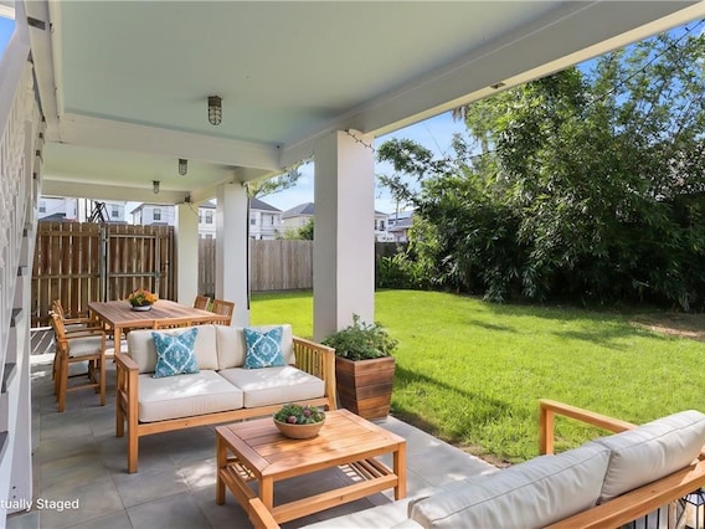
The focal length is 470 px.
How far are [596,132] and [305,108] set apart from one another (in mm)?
5554

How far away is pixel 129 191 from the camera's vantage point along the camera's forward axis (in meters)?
9.92

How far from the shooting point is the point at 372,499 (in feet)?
9.30

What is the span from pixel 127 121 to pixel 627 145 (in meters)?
7.68

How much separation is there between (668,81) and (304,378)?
7940 millimetres

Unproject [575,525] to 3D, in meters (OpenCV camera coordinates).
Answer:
(0.68, 0.80, 1.42)

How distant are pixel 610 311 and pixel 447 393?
206 inches

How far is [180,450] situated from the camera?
11.6ft

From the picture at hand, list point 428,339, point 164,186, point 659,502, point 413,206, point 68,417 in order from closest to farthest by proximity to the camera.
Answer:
point 659,502, point 68,417, point 428,339, point 164,186, point 413,206

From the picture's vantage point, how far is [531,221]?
9.10 meters

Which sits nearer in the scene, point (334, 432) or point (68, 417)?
point (334, 432)

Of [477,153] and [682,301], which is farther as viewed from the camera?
[477,153]

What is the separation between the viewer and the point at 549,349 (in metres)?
6.14

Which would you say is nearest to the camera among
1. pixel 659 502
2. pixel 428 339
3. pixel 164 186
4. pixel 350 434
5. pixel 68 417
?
pixel 659 502

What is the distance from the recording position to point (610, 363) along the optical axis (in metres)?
5.42

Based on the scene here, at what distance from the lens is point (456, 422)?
397 cm

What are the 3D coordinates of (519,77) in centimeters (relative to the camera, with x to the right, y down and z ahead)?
(119, -133, 329)

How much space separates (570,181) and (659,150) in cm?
150

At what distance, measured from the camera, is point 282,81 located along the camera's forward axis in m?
4.13

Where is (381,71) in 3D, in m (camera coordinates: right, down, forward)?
(0.24, -1.61, 3.88)

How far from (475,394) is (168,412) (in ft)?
9.48

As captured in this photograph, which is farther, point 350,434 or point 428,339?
point 428,339

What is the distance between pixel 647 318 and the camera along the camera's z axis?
7537 mm
